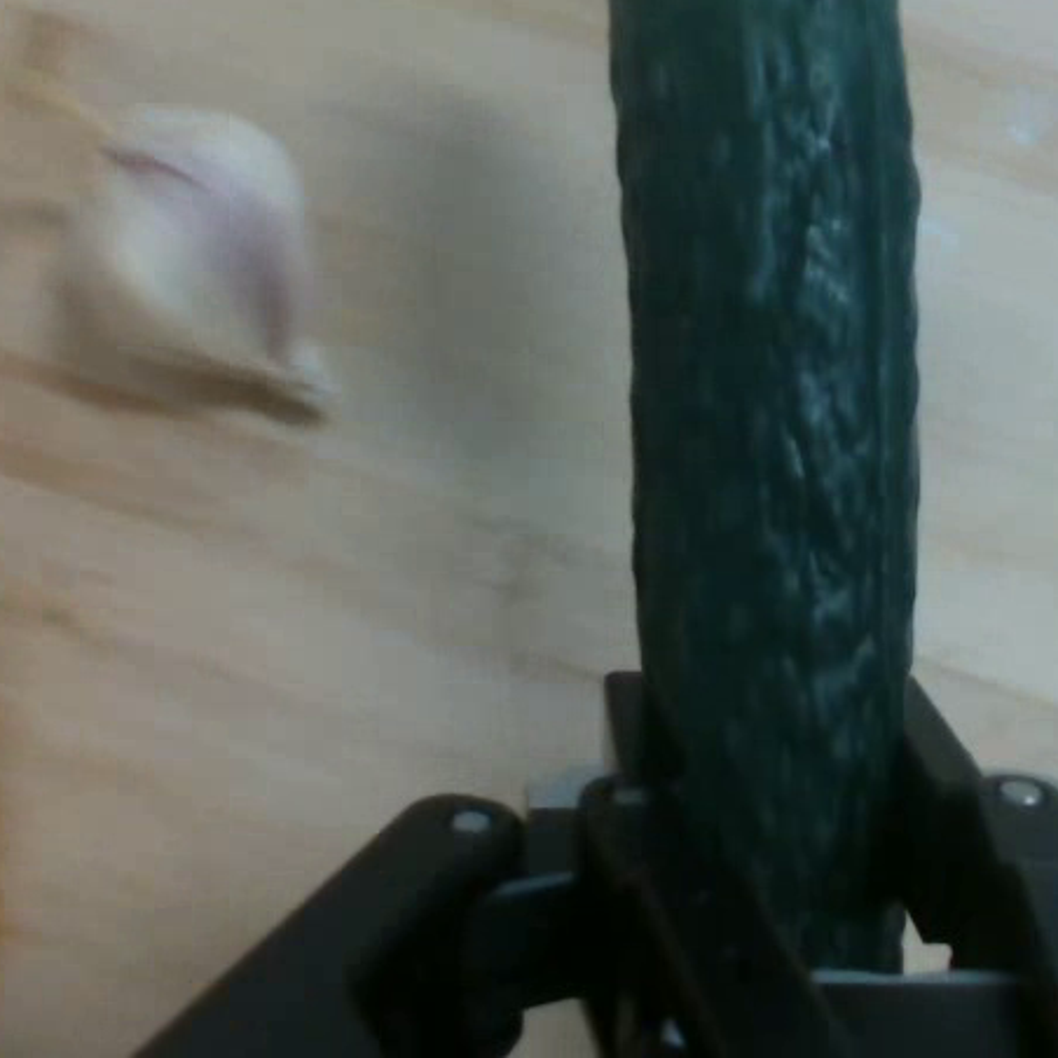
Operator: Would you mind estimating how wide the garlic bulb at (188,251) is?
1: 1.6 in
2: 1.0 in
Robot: 1
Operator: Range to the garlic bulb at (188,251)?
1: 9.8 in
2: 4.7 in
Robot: 1
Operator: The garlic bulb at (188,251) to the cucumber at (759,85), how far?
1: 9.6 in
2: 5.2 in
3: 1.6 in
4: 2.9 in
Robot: 2
